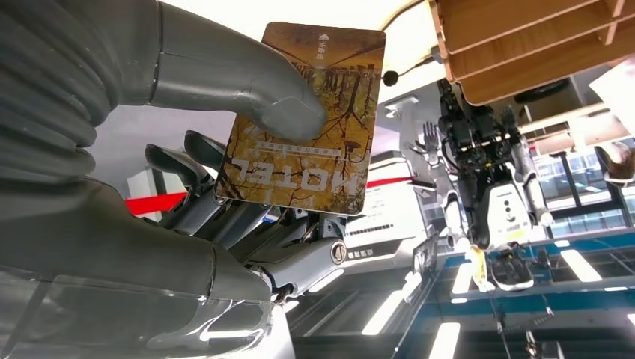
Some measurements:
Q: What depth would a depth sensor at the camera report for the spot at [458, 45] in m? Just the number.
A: 0.22
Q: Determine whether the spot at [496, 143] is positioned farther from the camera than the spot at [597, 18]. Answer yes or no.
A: yes
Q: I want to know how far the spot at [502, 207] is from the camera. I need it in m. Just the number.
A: 1.87
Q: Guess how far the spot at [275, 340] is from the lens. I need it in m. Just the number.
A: 3.63
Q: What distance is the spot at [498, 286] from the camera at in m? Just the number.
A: 1.96
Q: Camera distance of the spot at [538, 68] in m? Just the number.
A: 0.25
